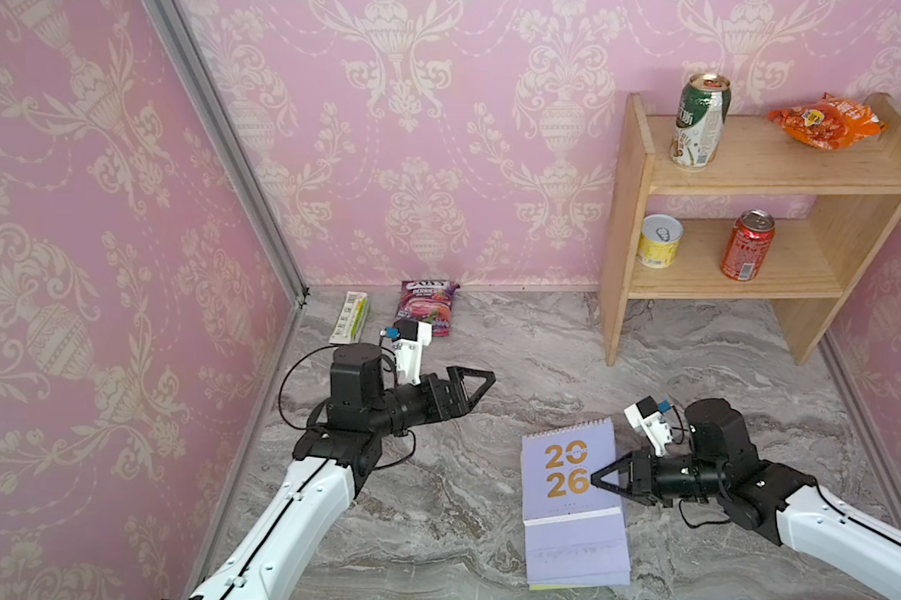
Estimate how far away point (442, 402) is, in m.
0.704
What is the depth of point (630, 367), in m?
1.094
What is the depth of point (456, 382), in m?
0.702
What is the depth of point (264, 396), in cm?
111.1
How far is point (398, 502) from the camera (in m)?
0.915
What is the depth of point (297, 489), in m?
0.532
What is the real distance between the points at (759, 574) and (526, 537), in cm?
37.6
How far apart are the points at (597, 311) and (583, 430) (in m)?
0.422
